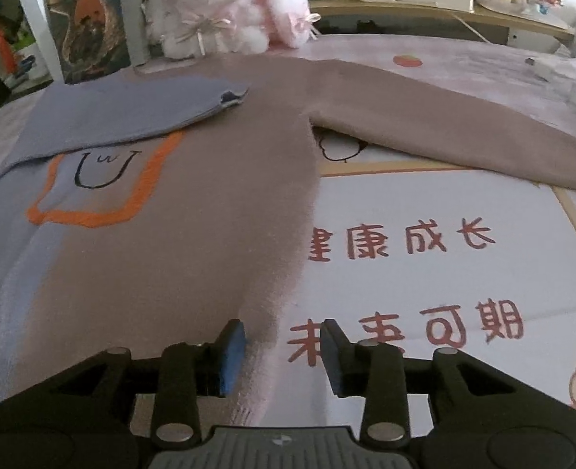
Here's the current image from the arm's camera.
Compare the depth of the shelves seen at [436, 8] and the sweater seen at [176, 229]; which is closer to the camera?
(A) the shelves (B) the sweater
(B) the sweater
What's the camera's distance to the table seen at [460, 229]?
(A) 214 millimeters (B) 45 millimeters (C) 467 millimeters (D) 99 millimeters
(A) 214 millimeters
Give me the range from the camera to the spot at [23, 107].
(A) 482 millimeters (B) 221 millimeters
(A) 482 millimeters
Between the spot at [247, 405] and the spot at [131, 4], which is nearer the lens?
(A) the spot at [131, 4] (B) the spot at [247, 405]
(B) the spot at [247, 405]
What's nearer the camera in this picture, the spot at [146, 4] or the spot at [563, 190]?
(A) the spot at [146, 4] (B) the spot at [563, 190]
(B) the spot at [563, 190]
